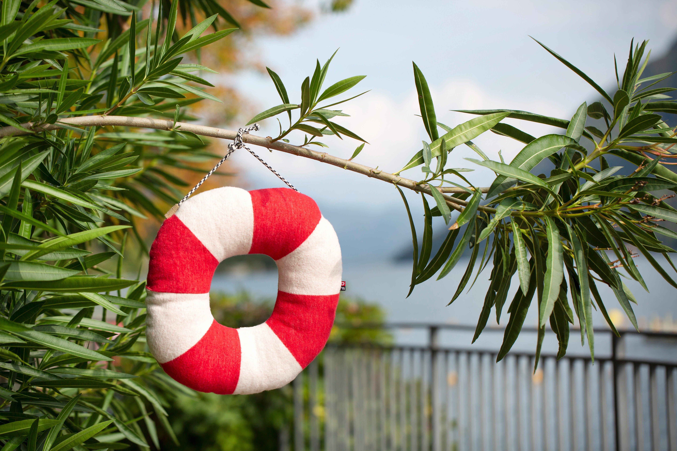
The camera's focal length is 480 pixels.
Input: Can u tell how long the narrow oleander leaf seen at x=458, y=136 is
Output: My estimate is 0.13 m.
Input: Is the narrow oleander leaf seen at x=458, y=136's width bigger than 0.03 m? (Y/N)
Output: N.
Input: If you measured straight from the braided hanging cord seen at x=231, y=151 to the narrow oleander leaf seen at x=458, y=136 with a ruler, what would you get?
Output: 0.23 m
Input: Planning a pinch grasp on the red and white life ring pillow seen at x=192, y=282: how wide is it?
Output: 0.19 m wide.
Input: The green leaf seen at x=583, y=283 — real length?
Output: I'd guess 0.13 m.
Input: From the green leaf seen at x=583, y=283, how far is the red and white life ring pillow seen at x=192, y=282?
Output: That's roughly 0.37 m.
